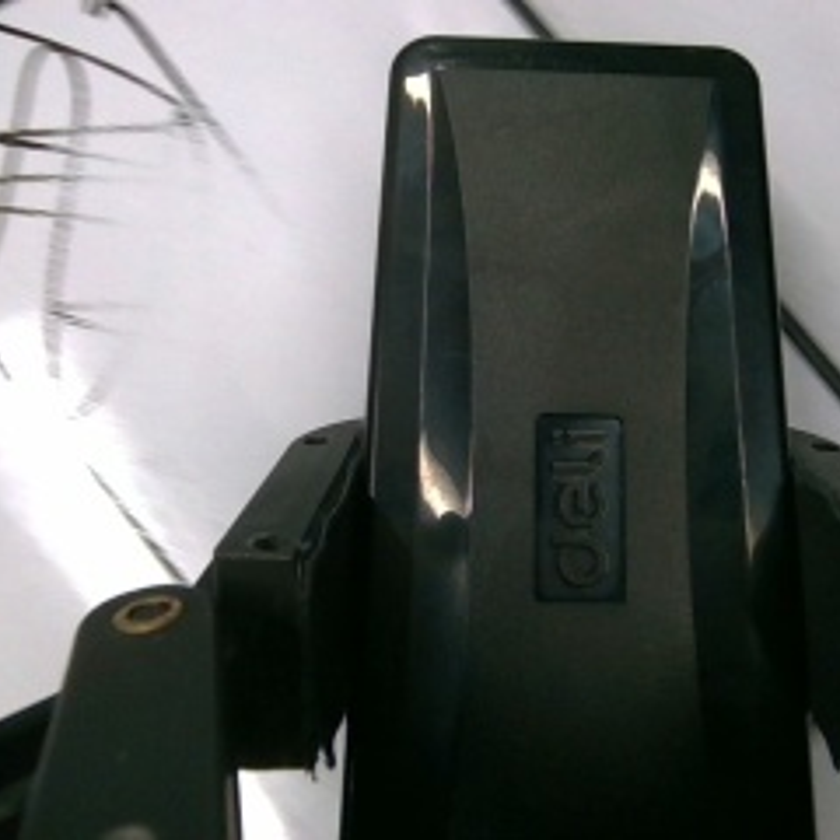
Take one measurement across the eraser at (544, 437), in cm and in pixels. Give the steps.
Real size ≈ 4.2 cm
Endpoints: (369, 437), (782, 437)
Apparent size = 782 − 369 = 413 px
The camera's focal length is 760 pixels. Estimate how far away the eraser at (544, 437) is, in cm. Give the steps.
Distance = focal length × real size / apparent size = 760 × 4.2 / 413 = 7.7 cm
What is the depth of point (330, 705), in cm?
7.0
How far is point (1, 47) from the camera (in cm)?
13.6
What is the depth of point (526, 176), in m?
0.084
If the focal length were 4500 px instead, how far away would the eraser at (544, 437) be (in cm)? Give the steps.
Distance = focal length × real size / apparent size = 4500 × 4.2 / 413 = 45.8 cm
